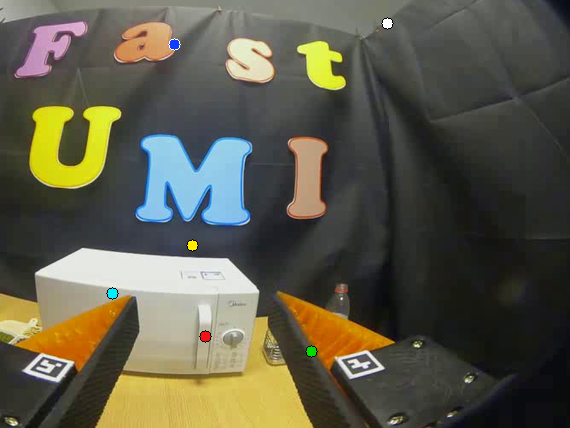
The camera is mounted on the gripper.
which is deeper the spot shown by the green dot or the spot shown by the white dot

the spot shown by the white dot

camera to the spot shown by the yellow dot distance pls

0.78 m

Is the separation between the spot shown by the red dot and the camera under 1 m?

yes

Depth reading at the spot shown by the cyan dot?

0.36 m

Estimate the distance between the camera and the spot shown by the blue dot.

0.75 m

